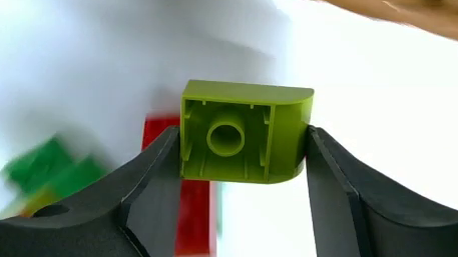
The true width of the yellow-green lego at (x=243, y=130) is four centimetres.
